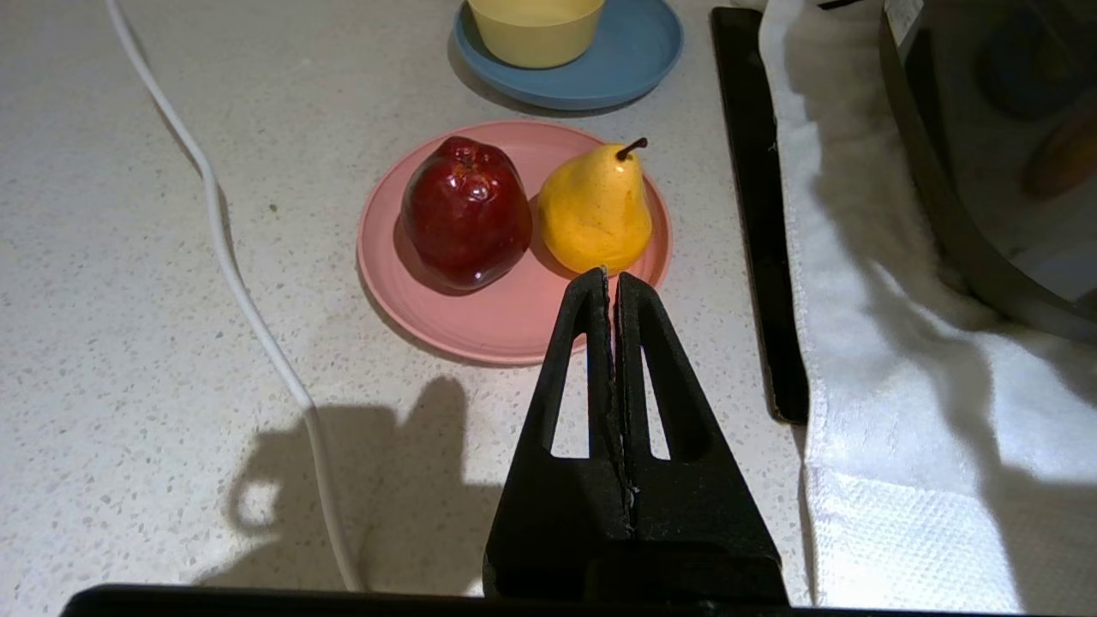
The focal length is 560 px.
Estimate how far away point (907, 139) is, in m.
0.385
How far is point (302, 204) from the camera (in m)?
0.382
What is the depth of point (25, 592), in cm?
25.1
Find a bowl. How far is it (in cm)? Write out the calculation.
Pixel: (535, 31)
Opposite edges: (480, 34), (594, 34)
Size in the image = 594 - 480 = 114 px
Real size ≈ 9.5 cm
Depth = focal length * real size / size in the image = 560 * 9.5 / 114 = 46.7 cm
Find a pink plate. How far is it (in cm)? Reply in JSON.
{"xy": [489, 326], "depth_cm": 33.2}
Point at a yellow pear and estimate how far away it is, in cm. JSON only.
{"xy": [592, 204], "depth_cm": 30.9}
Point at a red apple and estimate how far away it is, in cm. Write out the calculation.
Pixel: (466, 219)
Opposite edges: (420, 166), (516, 262)
Size in the image = sqrt((516 - 420)^2 + (262 - 166)^2) = 136 px
Real size ≈ 7.4 cm
Depth = focal length * real size / size in the image = 560 * 7.4 / 136 = 30.5 cm
